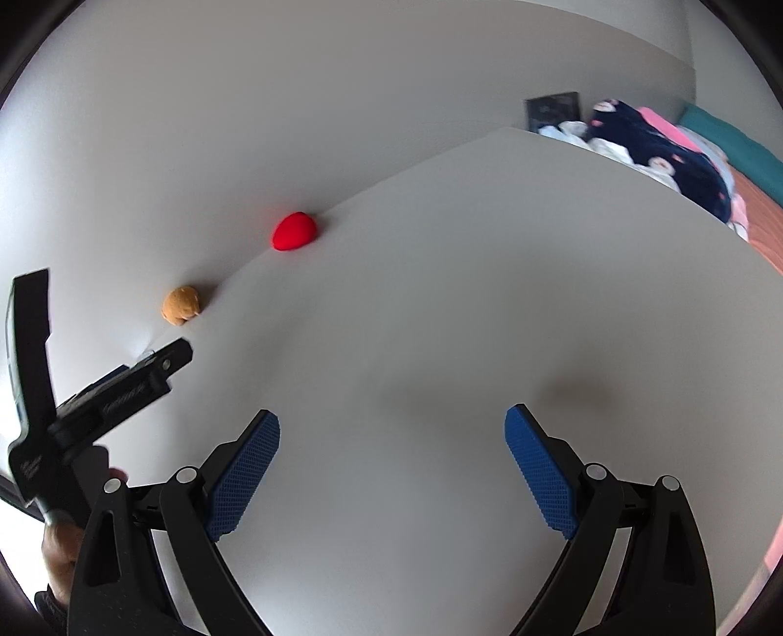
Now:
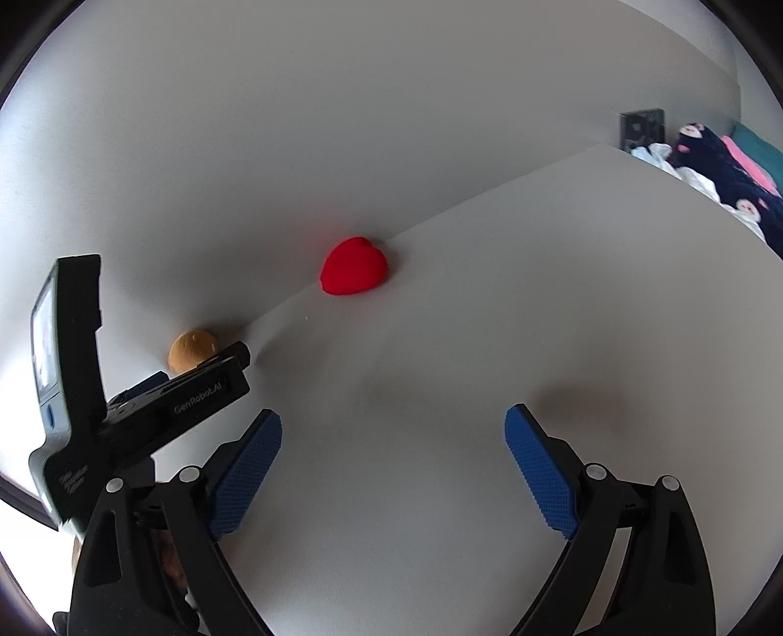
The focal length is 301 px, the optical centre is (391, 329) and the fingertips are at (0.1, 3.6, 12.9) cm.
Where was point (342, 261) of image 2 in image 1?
[290, 235]
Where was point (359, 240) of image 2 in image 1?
[300, 215]
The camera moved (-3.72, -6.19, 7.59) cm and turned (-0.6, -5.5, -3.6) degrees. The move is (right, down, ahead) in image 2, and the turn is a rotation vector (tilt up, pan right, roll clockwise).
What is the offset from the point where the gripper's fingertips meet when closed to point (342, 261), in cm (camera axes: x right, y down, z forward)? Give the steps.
Match in image 1: (290, 235)
Lens distortion: too large to triangulate
Depth ≈ 19.9 cm
Right of the camera = (x - centre x) * depth / focal length = (342 - 391) * 19.9 / 301 = -3.2 cm
Down from the camera = (y - centre y) * depth / focal length = (261 - 329) * 19.9 / 301 = -4.5 cm
From the fingertips = (right, down, depth) - fingertips = (-3.2, -4.5, 19.9) - (0.1, 3.6, 12.9) = (-3.3, -8.1, 7.0) cm
Would the fingertips close on that exact spot? no
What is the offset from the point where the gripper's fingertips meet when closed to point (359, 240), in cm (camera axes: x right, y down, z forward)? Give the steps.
Match in image 1: (300, 215)
Lens distortion: too large to triangulate
Depth ≈ 20.7 cm
Right of the camera ≈ -2.2 cm
Down from the camera ≈ -6.3 cm
From the fingertips = (right, down, depth) - fingertips = (-2.2, -6.3, 20.7) - (0.1, 3.6, 12.9) = (-2.3, -9.9, 7.8) cm
Would the fingertips close on that exact spot? no
